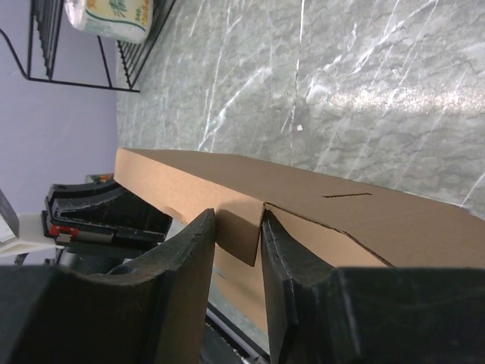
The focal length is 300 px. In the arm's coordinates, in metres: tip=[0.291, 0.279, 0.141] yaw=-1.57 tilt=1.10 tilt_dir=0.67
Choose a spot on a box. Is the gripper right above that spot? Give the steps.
Box: at (352, 223)
Where the gripper would land: (237, 217)
Gap right in the image ≈ 0.050 m
Gap up in the image ≈ 0.003 m
Image right, in the arm's axes = (cos(yaw), sin(yaw)) = (cos(-1.57), sin(-1.57)) = (0.001, -1.000)
Image up, in the arm's axes = (-sin(yaw), cos(yaw)) = (1.000, 0.001)
Move = gap right × image right + gap up × image up = 0.050 × (0.001, -1.000) + 0.003 × (1.000, 0.001) = (0.003, -0.050) m
New position = tip + move = (0.291, 0.279) + (0.003, -0.050) = (0.294, 0.229) m
Length of the move = √(0.003² + (-0.050)²) = 0.050 m
Lined up (within 0.02 m)? 0.050 ≥ 0.02, so no
